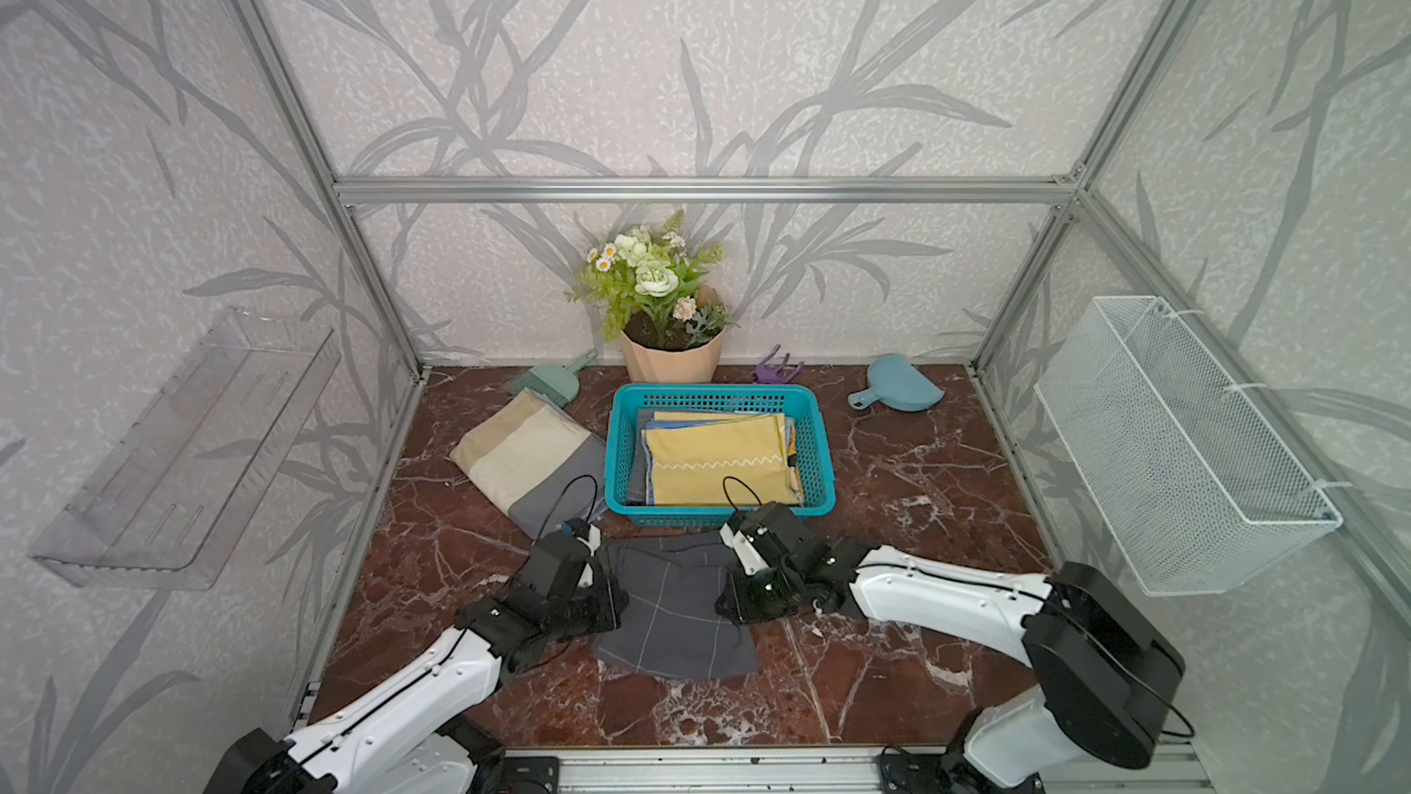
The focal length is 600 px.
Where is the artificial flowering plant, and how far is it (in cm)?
(645, 282), 91.4 cm
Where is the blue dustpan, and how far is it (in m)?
(893, 381), 1.202 m
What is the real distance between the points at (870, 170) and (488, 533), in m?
0.86
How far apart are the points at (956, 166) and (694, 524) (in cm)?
71.8
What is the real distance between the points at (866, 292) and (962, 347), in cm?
27.0
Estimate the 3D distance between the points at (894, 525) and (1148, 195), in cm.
60.4
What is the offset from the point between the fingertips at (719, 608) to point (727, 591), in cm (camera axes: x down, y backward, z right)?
-3.5, 3.6, 0.8
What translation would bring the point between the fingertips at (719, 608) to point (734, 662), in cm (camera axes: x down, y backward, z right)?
5.6, 5.0, 1.7
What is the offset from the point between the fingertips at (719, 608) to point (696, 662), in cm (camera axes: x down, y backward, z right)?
6.0, 4.1, -3.4
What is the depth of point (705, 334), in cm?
105.1
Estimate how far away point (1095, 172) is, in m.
0.93
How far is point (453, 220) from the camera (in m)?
1.02
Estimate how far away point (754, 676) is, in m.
0.84
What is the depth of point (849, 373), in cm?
122.4
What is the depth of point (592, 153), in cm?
93.9
